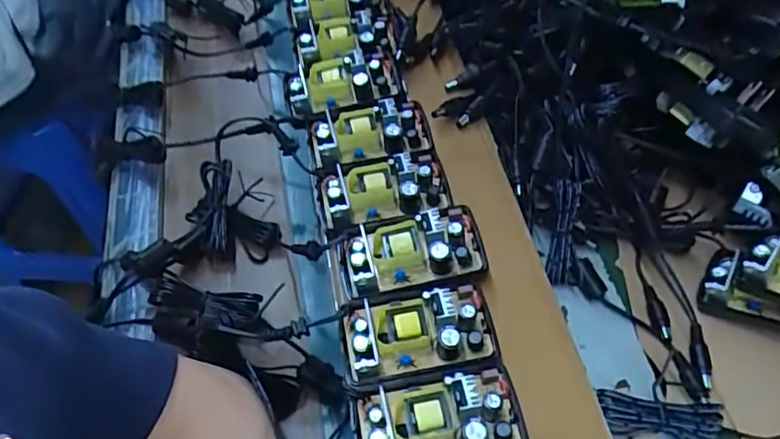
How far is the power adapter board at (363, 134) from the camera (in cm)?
38.9
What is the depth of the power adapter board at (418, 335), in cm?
31.3
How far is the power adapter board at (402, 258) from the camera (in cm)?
34.0
